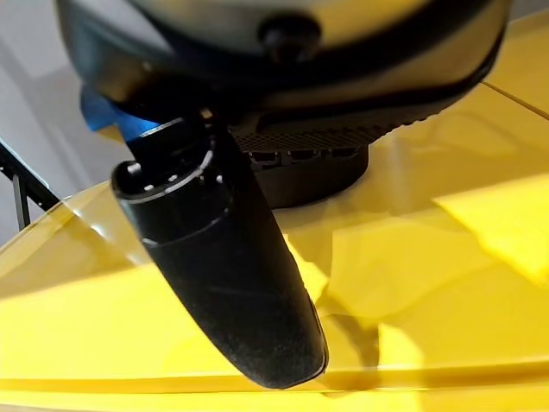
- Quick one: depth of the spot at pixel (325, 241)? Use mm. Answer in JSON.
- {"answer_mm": 157}
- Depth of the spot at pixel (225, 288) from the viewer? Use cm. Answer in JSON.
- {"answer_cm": 6.4}
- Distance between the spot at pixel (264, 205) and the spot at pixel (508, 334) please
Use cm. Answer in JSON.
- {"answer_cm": 10.1}
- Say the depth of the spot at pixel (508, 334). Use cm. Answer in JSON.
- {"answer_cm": 9.1}
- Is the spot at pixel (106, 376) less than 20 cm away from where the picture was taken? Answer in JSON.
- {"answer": true}
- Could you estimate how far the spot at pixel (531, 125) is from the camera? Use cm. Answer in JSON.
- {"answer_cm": 17.2}
